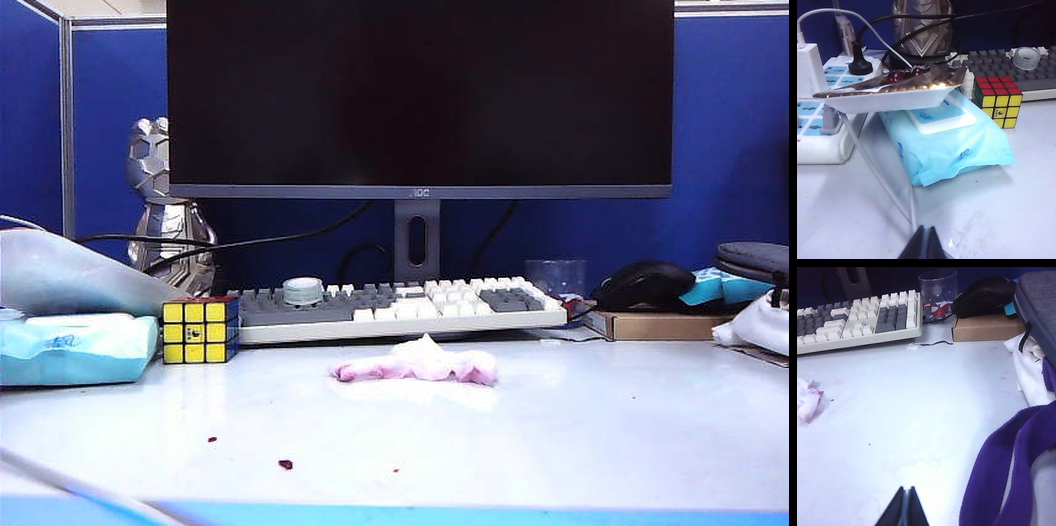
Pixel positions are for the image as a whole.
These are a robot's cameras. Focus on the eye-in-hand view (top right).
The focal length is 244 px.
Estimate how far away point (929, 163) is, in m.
0.24
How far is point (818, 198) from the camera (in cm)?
25.0
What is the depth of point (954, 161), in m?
0.24
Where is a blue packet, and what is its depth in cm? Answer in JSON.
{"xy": [948, 142], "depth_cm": 25.0}
